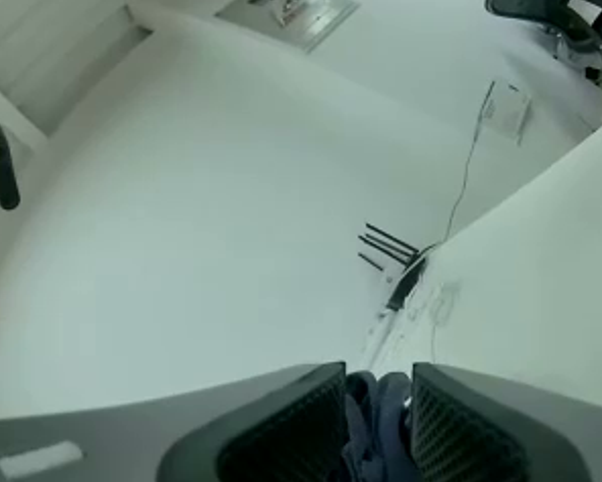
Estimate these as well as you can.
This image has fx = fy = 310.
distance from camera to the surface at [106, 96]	1.50 metres
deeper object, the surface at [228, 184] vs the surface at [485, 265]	The surface at [228, 184]
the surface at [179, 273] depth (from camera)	1.21 metres
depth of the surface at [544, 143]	0.99 metres
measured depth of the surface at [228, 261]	1.20 metres
